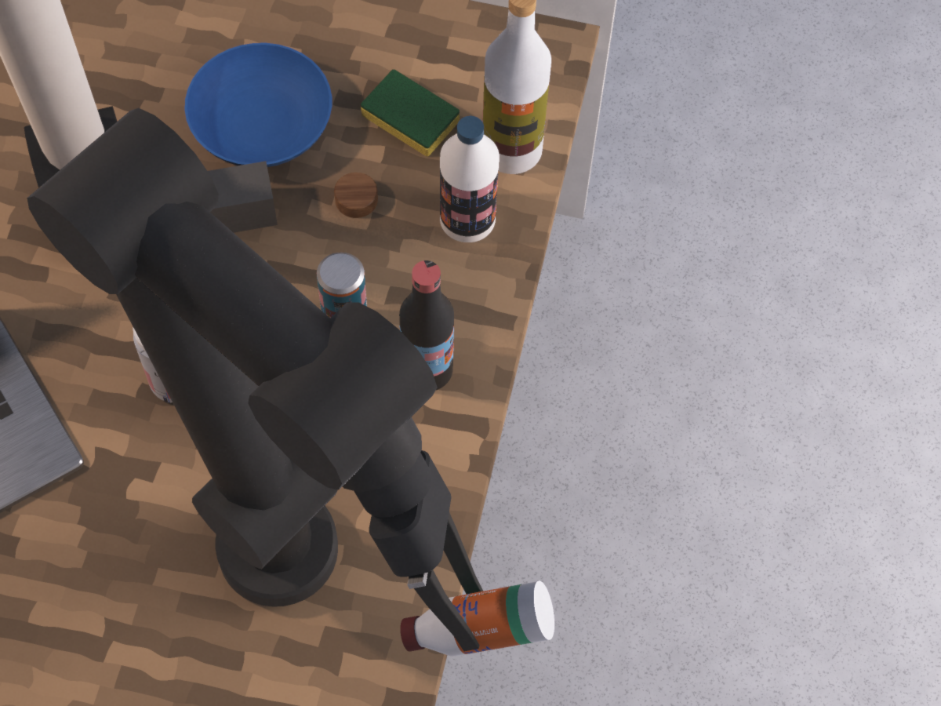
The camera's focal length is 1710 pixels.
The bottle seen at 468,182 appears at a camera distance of 6.4 ft.
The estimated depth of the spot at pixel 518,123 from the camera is 6.6 ft.
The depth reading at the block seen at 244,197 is 6.6 ft.
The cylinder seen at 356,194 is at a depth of 6.8 ft.
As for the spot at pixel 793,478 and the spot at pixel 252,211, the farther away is the spot at pixel 793,478.
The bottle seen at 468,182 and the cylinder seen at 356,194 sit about 0.6 ft from each other.
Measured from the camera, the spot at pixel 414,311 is 6.0 ft away.
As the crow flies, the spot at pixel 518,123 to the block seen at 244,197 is 1.1 ft.
